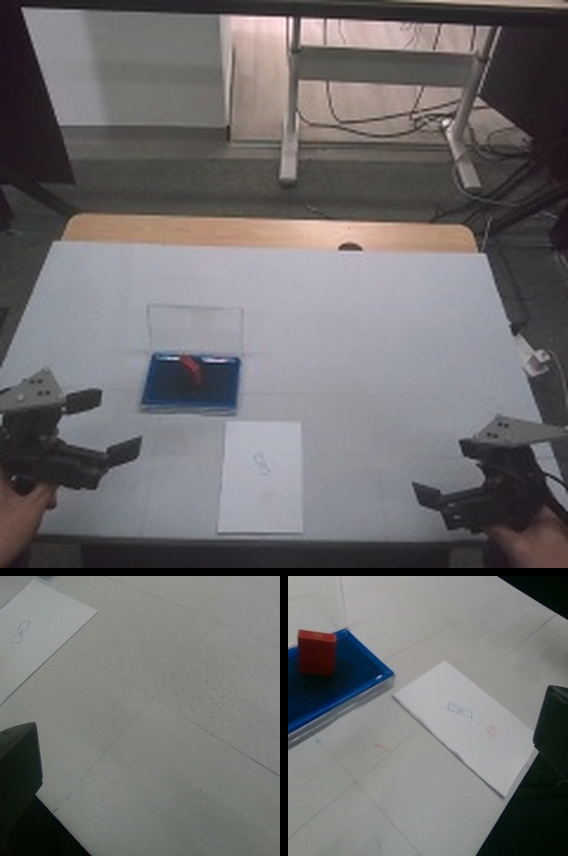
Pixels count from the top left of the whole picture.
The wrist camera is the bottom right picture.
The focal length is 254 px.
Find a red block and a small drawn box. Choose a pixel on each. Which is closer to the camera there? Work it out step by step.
Red block: at (316, 651), depth ≈ 22.3 cm
Small drawn box: at (458, 710), depth ≈ 28.8 cm
Comparison: 22.3 < 28.8
Closer to the camera: red block
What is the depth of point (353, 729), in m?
0.24
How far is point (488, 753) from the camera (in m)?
0.26
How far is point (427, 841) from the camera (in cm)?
19.6
